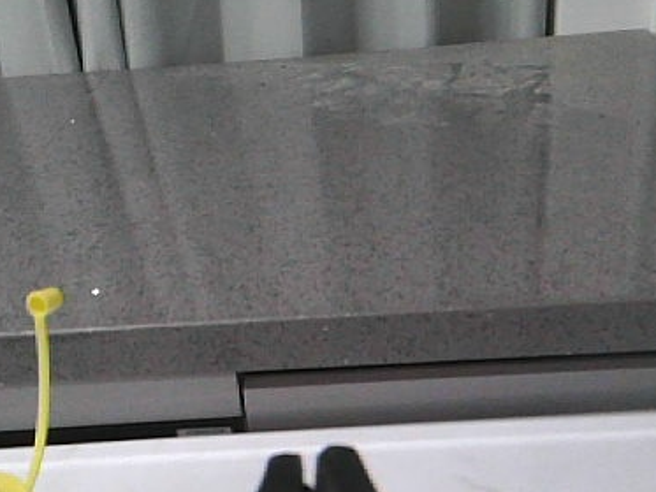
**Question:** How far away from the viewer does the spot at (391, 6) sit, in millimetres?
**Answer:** Around 1099mm

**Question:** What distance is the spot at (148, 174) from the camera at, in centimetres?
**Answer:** Around 77.6cm

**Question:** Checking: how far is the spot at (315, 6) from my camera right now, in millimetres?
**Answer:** Around 1096mm

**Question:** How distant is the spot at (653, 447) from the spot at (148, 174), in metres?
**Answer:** Around 0.471m

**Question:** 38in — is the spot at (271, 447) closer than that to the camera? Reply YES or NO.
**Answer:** YES

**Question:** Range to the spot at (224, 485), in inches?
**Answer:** Around 21.6in

